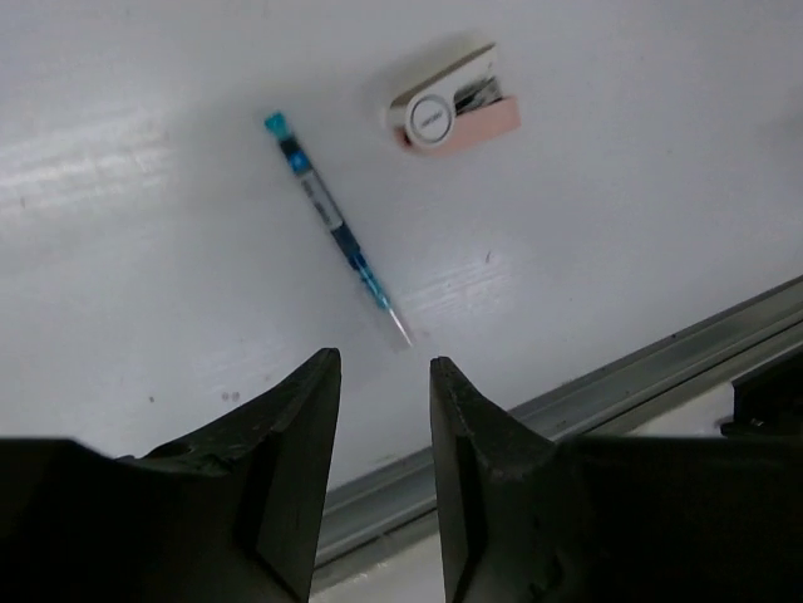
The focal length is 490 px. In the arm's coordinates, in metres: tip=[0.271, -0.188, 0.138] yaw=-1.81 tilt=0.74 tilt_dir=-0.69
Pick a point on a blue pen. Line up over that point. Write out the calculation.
Blue pen: pixel (316, 191)
Where the gripper would land: (307, 289)
Offset right in the image ≈ 0.005 m
Offset up in the image ≈ 0.050 m
Image right, in the arm's axes = (cos(yaw), sin(yaw)) = (cos(-1.81), sin(-1.81)) = (-0.237, -0.972)
Image up, in the arm's axes = (-sin(yaw), cos(yaw)) = (0.972, -0.237)
Move = offset right × image right + offset up × image up = 0.005 × (-0.237, -0.972) + 0.050 × (0.972, -0.237) = (0.047, -0.017) m
New position = tip + move = (0.271, -0.188) + (0.047, -0.017) = (0.318, -0.205) m
Length of the move = √(0.047² + (-0.017)²) = 0.050 m
Lined up before moving (within 0.02 m)? 0.050 ≥ 0.02, so no
